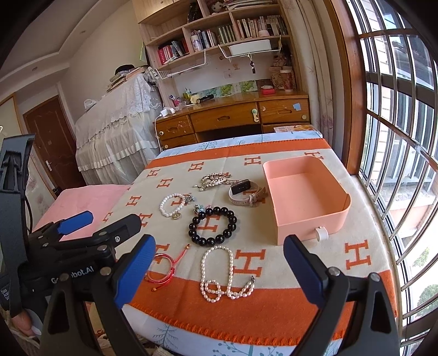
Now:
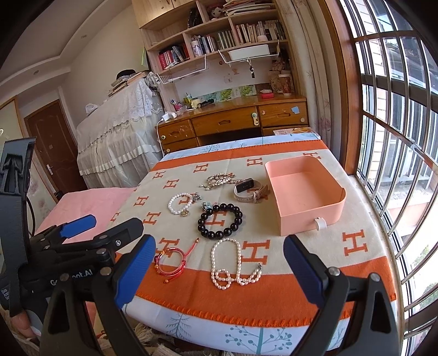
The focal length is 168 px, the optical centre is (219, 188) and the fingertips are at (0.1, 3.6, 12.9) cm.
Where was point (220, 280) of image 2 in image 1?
[209, 292]
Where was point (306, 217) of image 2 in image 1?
[306, 226]
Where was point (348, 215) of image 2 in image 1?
[351, 223]
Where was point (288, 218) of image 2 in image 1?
[286, 227]
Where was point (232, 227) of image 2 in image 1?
[225, 234]
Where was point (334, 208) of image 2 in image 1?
[337, 217]
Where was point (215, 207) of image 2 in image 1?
[208, 210]
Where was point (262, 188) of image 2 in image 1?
[259, 191]
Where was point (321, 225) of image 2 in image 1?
[322, 236]
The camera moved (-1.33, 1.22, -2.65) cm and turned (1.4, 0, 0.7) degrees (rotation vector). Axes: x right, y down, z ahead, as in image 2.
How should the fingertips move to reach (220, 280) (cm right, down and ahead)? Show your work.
Same point in image 1: (209, 292)
Lens distortion: too large to triangulate
Depth by eye ≈ 22.7 cm
Right of the camera ≈ 0.1 cm
Down from the camera ≈ 13.9 cm
From the fingertips = (right, down, depth) − fingertips = (0.1, 13.9, 22.7) − (0.1, 3.6, 12.9) = (0.0, 10.3, 9.8) cm
Between the fingers? no
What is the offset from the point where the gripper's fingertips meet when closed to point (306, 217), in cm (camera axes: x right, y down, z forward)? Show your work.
Same point in image 1: (306, 226)
Lens distortion: too large to triangulate
Depth by eye ≈ 23.2 cm
Right of the camera ≈ 13.4 cm
Down from the camera ≈ 4.3 cm
From the fingertips = (right, down, depth) − fingertips = (13.4, 4.3, 23.2) − (0.1, 3.6, 12.9) = (13.3, 0.7, 10.3) cm
Between the fingers? no
